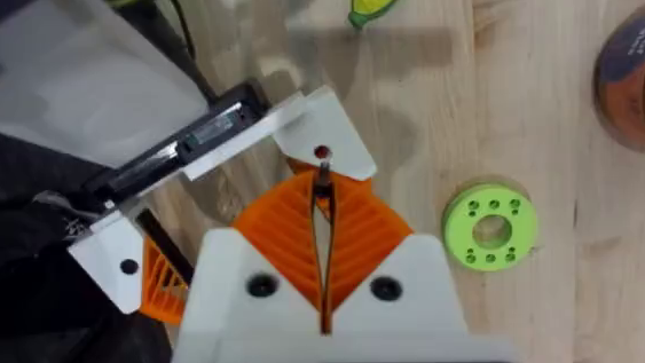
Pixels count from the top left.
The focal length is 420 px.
what depth is the spot at 235,14 at
(Unit: m) Reply in plain English. Answer: 0.372 m from the camera.
Please estimate how far the bucket @ 634,88 lies from the spot at 615,318. (Unit: m) Reply in plain English. Answer: About 0.275 m apart.
Where along the depth axis is the spot at 545,271, counting from the camera (m)? Reply in plain English. Answer: The camera is 0.452 m from the spot at 545,271.
How far is the spot at 449,342 from where the picture was taken (m)? Reply in plain English. Answer: It's 0.101 m away.
Give me the range from the camera to the spot at 615,318. (Unit: m) Reply in plain English. Answer: 0.471 m, roughly.
Compute the depth of the bucket @ 634,88 in camera coordinates. (Unit: m) Reply in plain English. Answer: About 0.334 m.
Measure how far the spot at 545,271 and the spot at 573,347 are from each other. (Unit: m) Reply in plain English. Answer: Best guess: 0.108 m.
Okay, the spot at 626,85 versus the spot at 259,310: which one's closer to the camera? Reply in plain English. Answer: The spot at 259,310 sits closer.
